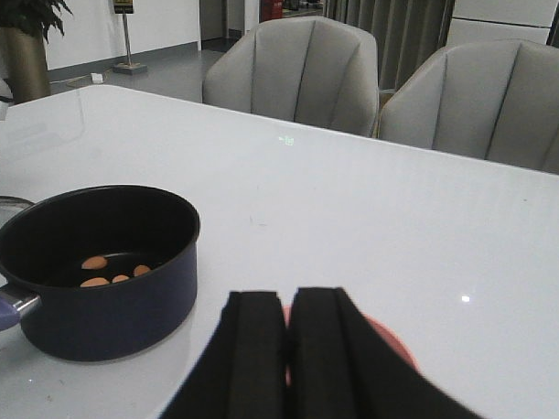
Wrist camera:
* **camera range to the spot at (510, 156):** 1031 mm
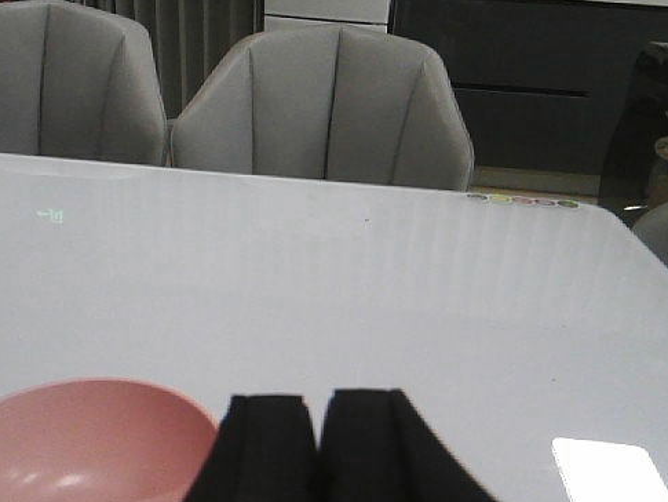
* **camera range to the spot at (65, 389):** 348 mm
